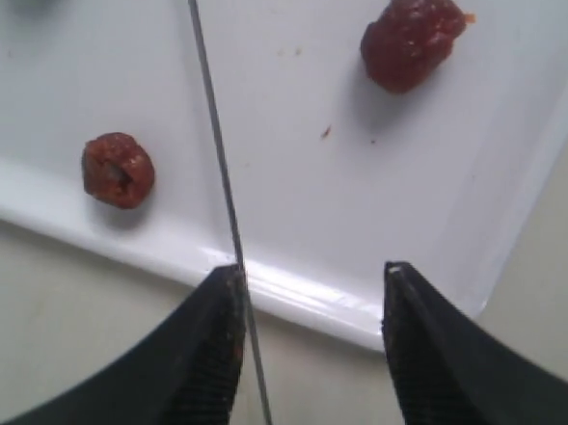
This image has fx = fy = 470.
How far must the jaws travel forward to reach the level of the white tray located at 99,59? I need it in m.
About 0.063 m along the axis.
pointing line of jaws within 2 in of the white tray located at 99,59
no
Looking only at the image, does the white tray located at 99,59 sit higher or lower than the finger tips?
In the image, the white tray located at 99,59 appears higher than the finger tips.
